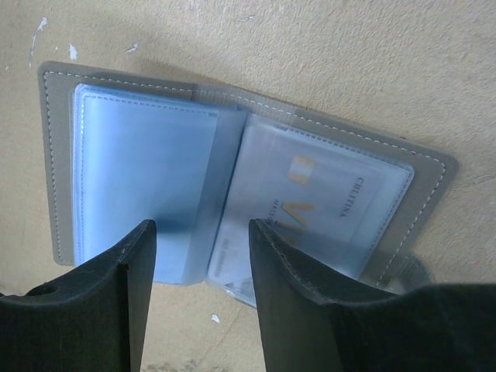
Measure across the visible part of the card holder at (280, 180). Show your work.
True size ≈ 15.2 cm
Edge pixels: (45, 154), (417, 231)
Size in the image = √((417 − 45)² + (231 − 154)²) = 380 px
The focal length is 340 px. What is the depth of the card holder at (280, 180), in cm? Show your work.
Depth = focal length × true size / size in the image = 340 × 15.2 / 380 = 13.6 cm
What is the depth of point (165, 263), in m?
0.165
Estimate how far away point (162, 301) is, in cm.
21.5
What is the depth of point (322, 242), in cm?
13.9
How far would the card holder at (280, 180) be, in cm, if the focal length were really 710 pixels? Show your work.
Depth = focal length × true size / size in the image = 710 × 15.2 / 380 = 28.4 cm
